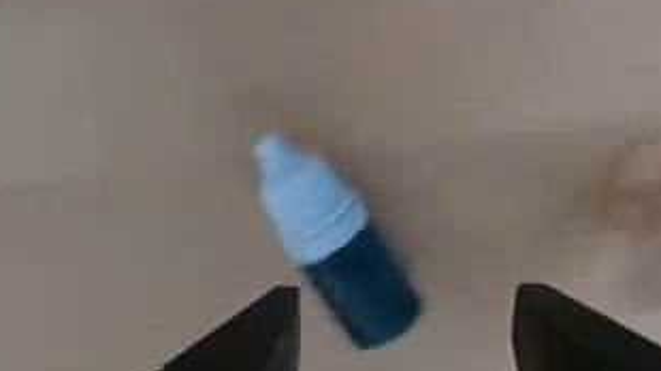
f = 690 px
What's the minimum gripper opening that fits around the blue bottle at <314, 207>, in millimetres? 18 millimetres.
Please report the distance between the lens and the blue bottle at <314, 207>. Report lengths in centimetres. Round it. 14 centimetres.
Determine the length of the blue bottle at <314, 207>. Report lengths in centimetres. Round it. 5 centimetres.
